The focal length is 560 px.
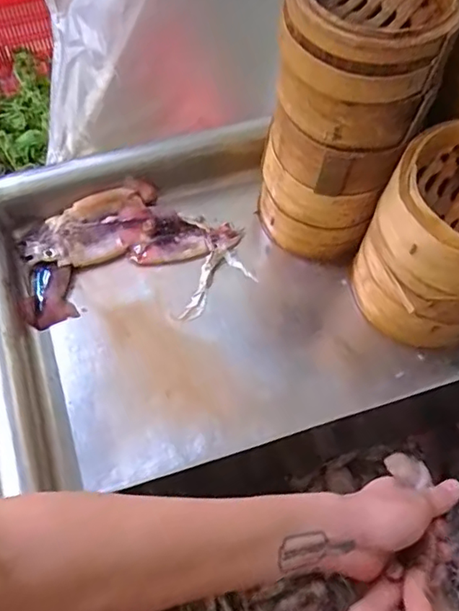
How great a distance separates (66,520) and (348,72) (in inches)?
15.11

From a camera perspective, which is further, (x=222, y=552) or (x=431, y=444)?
(x=431, y=444)

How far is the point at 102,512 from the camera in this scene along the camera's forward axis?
34.2 cm

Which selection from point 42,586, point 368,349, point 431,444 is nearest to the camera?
point 42,586

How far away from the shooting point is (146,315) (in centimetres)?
63.5

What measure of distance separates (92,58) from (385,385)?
1.546 feet

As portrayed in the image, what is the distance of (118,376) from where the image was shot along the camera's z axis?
1.975 ft

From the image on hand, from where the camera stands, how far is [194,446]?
57.0cm

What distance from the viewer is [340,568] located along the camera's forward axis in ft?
1.415

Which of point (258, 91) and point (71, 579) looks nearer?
point (71, 579)

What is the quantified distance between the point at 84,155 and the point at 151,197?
0.307 ft

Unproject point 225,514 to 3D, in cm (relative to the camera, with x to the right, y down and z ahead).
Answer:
(-0.3, 14.3, 38.8)

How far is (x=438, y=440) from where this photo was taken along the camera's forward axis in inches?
35.25

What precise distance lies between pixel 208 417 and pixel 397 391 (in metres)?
0.204

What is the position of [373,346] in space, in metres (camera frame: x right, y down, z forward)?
(0.162, 0.046, 0.636)

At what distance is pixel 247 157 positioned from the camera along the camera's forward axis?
0.689m

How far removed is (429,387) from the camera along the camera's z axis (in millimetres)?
607

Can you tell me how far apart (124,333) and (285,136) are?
27.3 cm

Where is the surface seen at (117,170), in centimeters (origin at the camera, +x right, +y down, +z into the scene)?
(-13.3, -16.0, 65.6)

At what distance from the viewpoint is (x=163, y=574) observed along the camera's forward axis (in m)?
0.356

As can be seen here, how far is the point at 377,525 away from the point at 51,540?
0.800 ft

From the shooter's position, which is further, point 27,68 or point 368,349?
point 27,68

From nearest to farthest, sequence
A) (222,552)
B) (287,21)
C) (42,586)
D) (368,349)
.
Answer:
(42,586)
(222,552)
(287,21)
(368,349)
